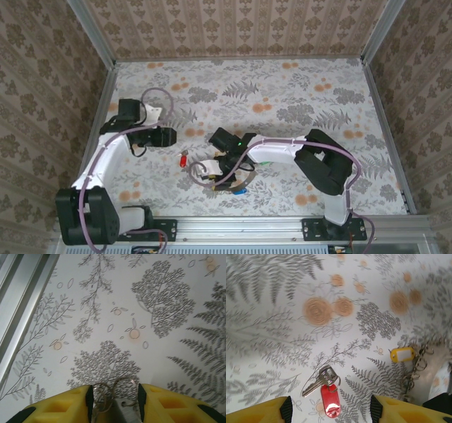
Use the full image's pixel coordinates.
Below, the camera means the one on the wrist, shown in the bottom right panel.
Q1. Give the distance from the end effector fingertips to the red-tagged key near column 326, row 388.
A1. My estimate: 113 millimeters.

